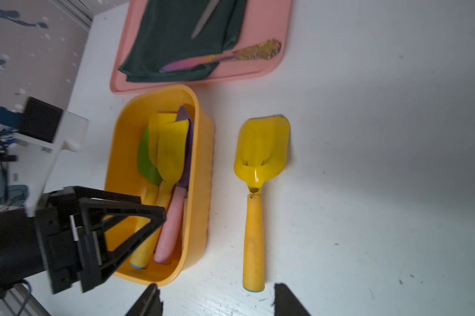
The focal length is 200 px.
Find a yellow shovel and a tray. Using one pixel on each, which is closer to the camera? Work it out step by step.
Yellow shovel: pixel (265, 133), depth ≈ 25.7 cm
Tray: pixel (267, 14), depth ≈ 30.4 cm
Depths: 25.7 < 30.4
Answer: yellow shovel
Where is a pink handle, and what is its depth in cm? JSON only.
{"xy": [170, 228], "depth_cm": 28.1}
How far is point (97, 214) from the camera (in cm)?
17.0
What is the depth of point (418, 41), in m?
0.217
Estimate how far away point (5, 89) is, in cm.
49.0
